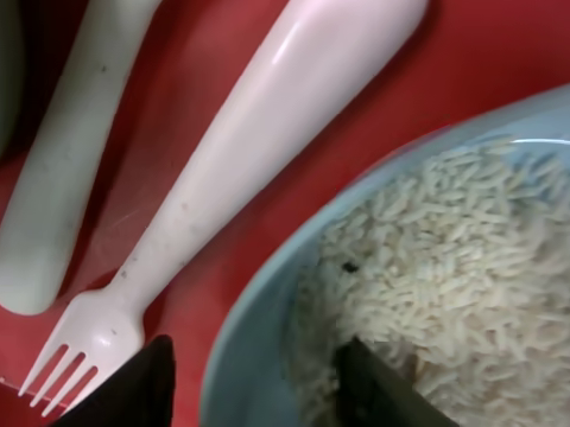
- 3D dist the rice scraps at (474, 273) to the light blue bowl at (272, 310): 0.049 metres
- 3D distance between the white fork at (238, 154) and pixel (188, 50): 0.026 metres
- distance between pixel (301, 276) and pixel (87, 290): 0.069 metres
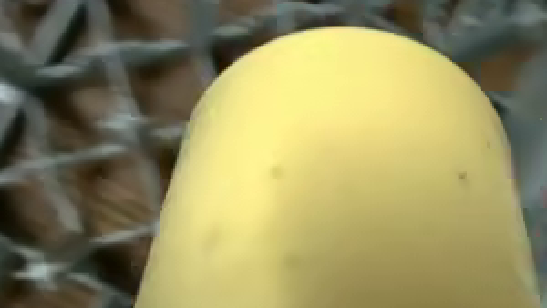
- 3D dist the cup at (336, 252) to pixel (489, 279): 0.021 metres
- 3D distance between pixel (447, 226) and pixel (165, 119): 0.220 metres
- distance between pixel (425, 283) and pixel (279, 30): 0.212 metres
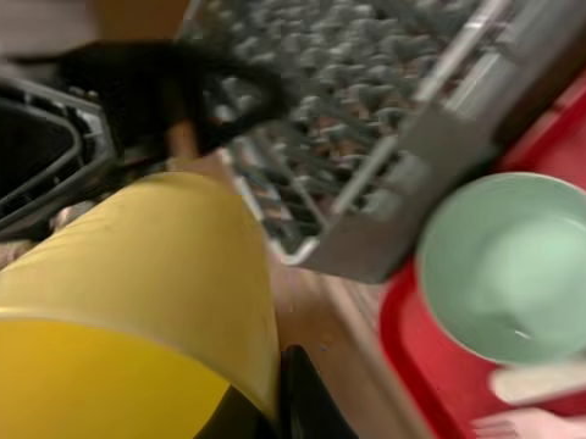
- 3D dist pixel (562, 398) to pixel (402, 76): 0.289 metres
- 3D distance between pixel (195, 87) and pixel (470, 284): 0.245 metres
- distance between pixel (575, 42) and pixel (199, 24): 0.487 metres
